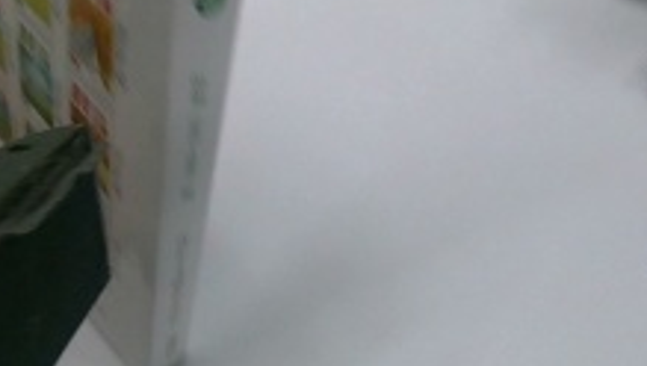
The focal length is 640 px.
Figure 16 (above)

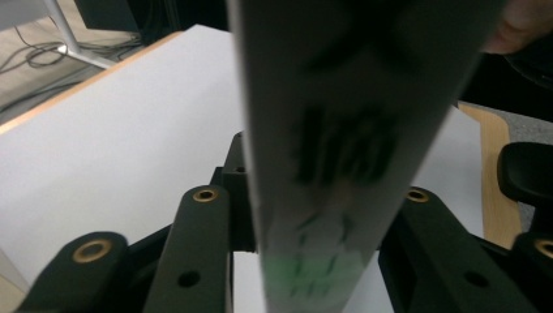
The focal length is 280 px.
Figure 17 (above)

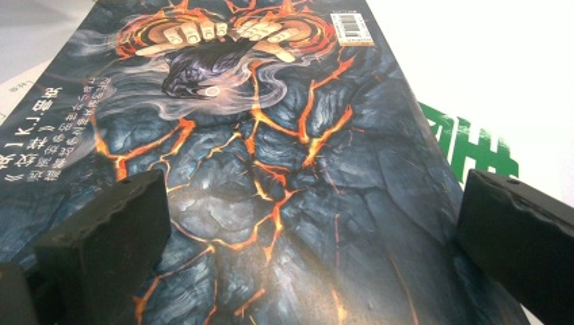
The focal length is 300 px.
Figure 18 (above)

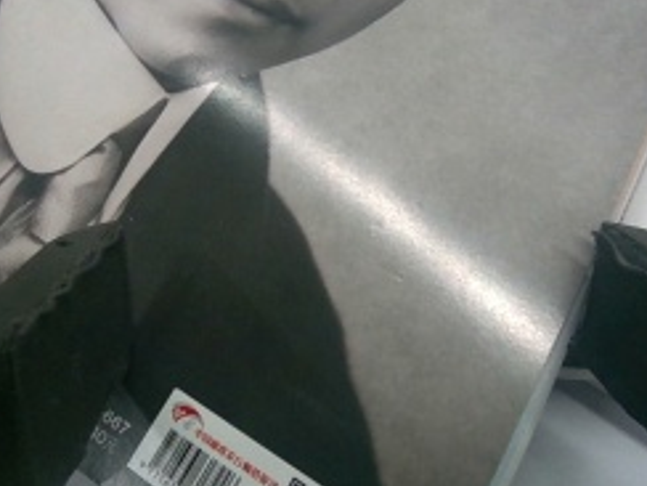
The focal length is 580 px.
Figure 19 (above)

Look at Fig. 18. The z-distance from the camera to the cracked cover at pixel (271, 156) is 11.4 cm.
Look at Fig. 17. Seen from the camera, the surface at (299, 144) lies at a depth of 4.7 cm.
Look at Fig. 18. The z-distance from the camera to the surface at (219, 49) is 16.1 cm.
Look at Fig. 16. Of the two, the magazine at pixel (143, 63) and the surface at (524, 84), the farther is the surface at (524, 84).
